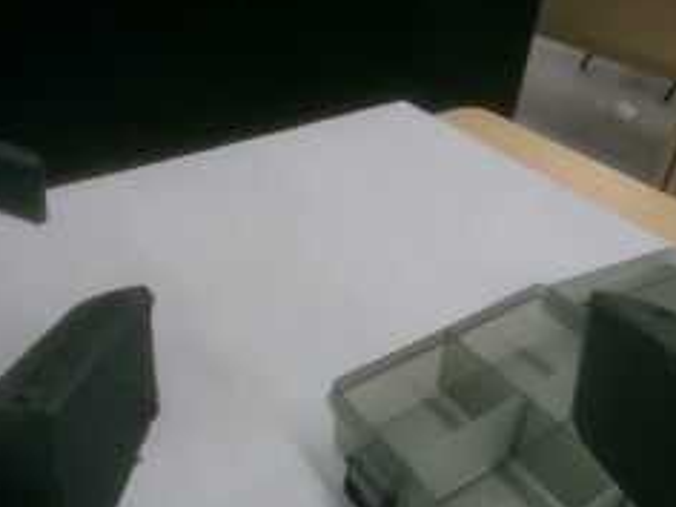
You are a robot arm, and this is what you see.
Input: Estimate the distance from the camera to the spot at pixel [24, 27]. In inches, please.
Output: about 27 inches
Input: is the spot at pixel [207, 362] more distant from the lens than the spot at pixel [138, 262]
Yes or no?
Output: no
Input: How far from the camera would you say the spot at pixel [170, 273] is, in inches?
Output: about 15 inches
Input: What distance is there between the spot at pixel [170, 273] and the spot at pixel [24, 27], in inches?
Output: about 19 inches
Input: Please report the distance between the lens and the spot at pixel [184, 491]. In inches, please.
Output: about 10 inches
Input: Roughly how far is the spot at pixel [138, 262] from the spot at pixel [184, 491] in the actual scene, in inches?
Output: about 7 inches
